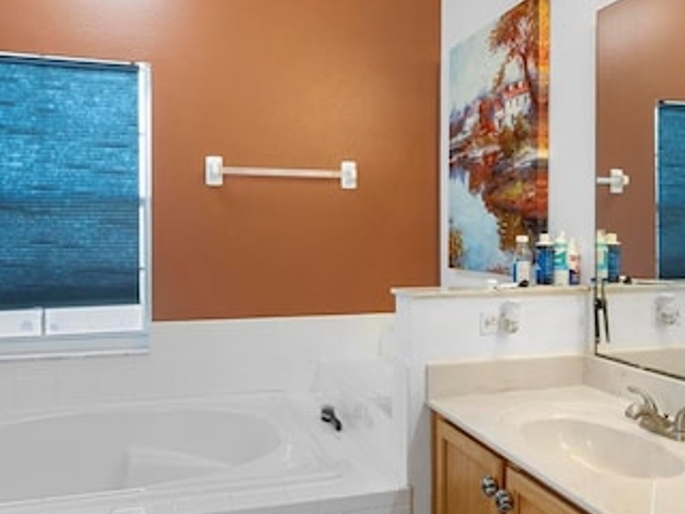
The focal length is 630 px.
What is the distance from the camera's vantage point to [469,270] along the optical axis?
8.86 feet

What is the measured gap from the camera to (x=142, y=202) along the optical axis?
8.97ft

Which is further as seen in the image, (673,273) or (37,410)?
(37,410)

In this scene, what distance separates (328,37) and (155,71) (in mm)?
796

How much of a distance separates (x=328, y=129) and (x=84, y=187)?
1094mm

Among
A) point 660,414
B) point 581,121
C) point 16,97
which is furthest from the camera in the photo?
point 16,97

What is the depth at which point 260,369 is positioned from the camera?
2.87 metres

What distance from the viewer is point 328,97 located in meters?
2.91

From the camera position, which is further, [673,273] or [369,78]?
[369,78]

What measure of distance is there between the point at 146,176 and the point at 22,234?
54 centimetres

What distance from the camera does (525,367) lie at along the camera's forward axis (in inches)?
74.0

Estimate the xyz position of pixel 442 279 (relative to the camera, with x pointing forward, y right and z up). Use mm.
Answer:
(3031, 487, -107)

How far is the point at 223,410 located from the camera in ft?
8.73

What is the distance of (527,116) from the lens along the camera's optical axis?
86.9 inches

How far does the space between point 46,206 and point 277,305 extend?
3.46 feet

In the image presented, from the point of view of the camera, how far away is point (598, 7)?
74.5 inches

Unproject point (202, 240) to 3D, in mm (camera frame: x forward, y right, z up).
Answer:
(2789, -617, 73)

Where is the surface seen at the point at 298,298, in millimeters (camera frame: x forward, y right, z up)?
(2907, -199, -191)

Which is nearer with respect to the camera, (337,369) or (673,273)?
(673,273)

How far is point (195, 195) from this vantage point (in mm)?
2771

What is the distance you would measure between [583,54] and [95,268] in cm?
208

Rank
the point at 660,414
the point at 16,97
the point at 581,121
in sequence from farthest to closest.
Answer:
the point at 16,97 → the point at 581,121 → the point at 660,414

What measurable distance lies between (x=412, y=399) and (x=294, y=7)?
1907 millimetres
